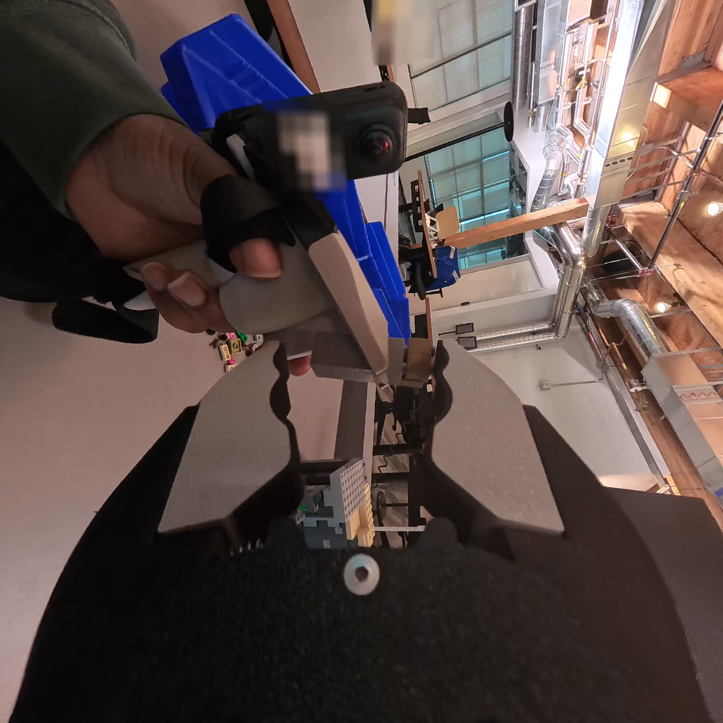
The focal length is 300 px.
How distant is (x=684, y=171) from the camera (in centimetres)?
323.9

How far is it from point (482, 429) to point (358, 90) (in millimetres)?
193

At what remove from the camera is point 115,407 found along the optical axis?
0.213 m

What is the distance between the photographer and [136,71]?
14.4 cm

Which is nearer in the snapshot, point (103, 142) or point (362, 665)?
point (362, 665)

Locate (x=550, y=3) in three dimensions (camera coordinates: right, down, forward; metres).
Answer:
(2.513, -4.748, 4.028)

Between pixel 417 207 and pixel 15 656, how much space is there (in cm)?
397.9

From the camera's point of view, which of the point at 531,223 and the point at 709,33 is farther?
the point at 531,223

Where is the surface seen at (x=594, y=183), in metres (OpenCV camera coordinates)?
(2.623, -2.001, 3.411)

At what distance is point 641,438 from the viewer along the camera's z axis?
385.8cm

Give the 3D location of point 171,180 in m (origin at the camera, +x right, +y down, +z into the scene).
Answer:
(-0.083, -0.079, 0.132)

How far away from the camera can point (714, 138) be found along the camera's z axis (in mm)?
2316

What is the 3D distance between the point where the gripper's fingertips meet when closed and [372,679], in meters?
0.116

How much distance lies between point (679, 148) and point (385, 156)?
5.035 metres

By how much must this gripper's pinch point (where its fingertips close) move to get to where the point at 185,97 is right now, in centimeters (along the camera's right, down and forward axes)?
(-15.7, -22.7, 12.6)

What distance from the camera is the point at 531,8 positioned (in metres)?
4.752

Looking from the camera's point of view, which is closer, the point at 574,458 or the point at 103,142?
the point at 574,458

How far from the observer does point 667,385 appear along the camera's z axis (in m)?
2.752

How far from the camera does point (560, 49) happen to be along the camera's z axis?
13.615ft

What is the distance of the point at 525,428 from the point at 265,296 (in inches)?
4.08

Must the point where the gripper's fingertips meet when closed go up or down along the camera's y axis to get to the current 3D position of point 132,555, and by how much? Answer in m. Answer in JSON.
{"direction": "down", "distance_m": 0.044}

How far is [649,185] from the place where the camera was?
11.902 feet

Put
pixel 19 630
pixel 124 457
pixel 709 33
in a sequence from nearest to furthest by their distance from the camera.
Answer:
1. pixel 19 630
2. pixel 124 457
3. pixel 709 33

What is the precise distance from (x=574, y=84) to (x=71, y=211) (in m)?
6.538

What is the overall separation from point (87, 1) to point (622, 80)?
164.38 inches

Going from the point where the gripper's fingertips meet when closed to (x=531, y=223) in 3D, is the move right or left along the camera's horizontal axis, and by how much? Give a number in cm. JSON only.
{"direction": "right", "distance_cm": 237.2}

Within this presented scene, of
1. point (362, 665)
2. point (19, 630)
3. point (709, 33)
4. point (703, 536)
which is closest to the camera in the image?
point (362, 665)
